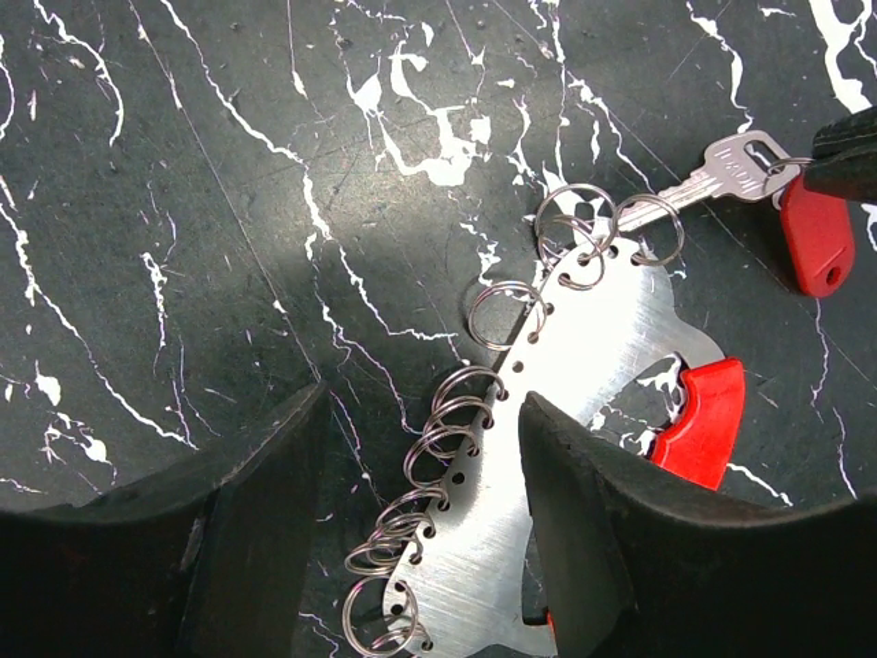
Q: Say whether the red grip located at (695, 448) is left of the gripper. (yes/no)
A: No.
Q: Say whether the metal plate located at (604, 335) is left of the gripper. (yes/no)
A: No.
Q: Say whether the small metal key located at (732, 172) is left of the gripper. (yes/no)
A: No.
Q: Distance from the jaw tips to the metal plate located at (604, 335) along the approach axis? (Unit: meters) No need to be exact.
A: 0.03
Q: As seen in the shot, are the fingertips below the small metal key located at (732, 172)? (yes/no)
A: Yes.
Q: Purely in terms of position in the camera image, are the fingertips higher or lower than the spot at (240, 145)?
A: Lower.
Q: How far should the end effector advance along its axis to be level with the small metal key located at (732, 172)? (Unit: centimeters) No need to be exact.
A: 6
